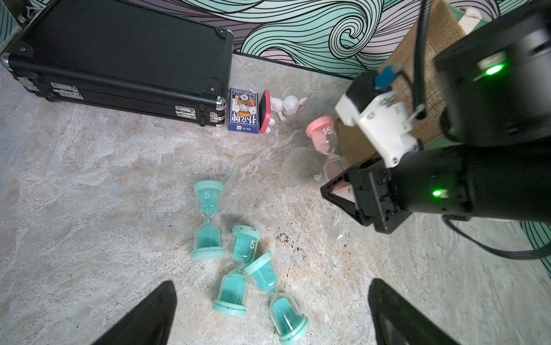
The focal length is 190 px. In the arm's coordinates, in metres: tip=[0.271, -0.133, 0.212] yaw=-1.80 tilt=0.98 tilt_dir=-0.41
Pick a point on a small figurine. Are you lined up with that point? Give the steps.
Small figurine: pixel (285, 105)
Spot straight below the gripper: (234, 286)
Error right in the picture ≈ 0.076 m
Error up in the picture ≈ 0.305 m
Picture right, in the arm's axes = (cos(yaw), sin(yaw)) = (cos(-1.80), sin(-1.80)) = (-0.227, -0.974)
Picture up, in the arm's axes = (-sin(yaw), cos(yaw)) = (0.974, -0.227)
Move = error right × picture right + error up × picture up = 0.076 × (-0.227, -0.974) + 0.305 × (0.974, -0.227) = (0.280, -0.143) m
Target = tip + move = (0.271, -0.133) + (0.280, -0.143) = (0.551, -0.276) m
Length of the move = √(0.280² + (-0.143)²) = 0.314 m
Lined up (within 0.02 m)? 0.314 ≥ 0.02, so no
